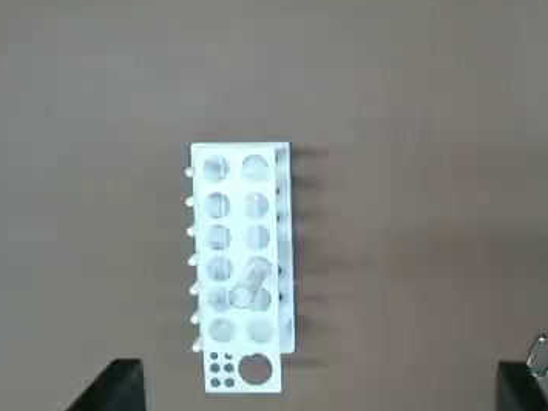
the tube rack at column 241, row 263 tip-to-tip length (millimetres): 226
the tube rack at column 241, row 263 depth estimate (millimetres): 527
